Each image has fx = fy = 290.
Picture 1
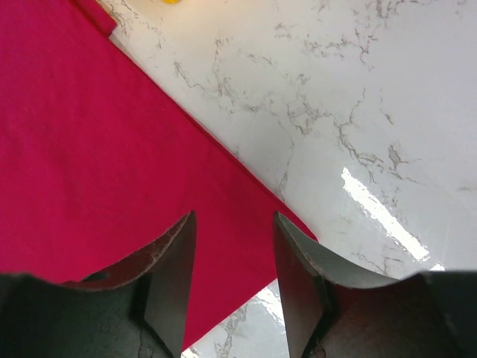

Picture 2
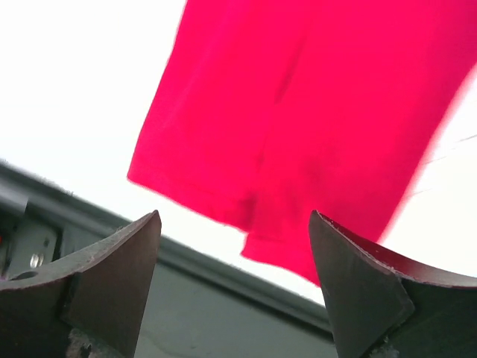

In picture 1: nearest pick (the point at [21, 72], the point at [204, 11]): The point at [204, 11].
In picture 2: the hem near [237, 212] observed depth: 24.4 cm.
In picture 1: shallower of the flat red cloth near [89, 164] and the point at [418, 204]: The point at [418, 204].
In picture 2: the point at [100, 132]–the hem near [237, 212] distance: 14.7 cm.
